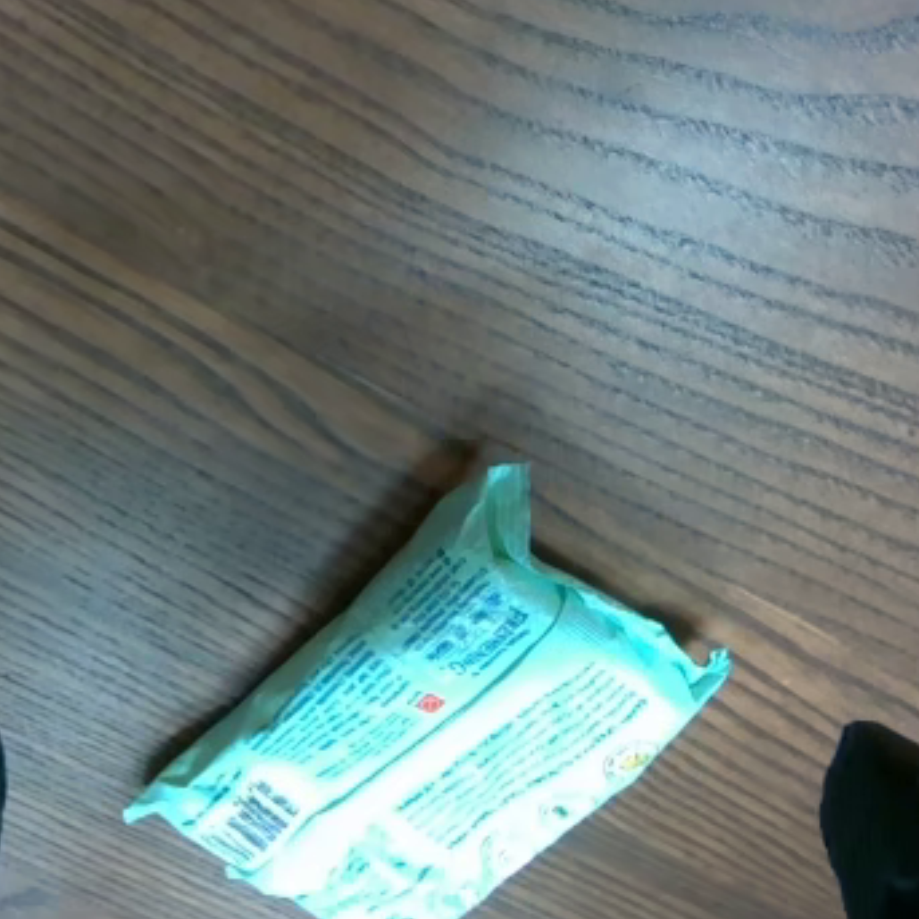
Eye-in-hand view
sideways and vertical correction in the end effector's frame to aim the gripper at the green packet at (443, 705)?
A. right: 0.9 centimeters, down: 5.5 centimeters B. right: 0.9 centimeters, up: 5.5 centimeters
A

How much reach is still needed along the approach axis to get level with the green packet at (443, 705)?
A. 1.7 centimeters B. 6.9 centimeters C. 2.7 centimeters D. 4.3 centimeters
B

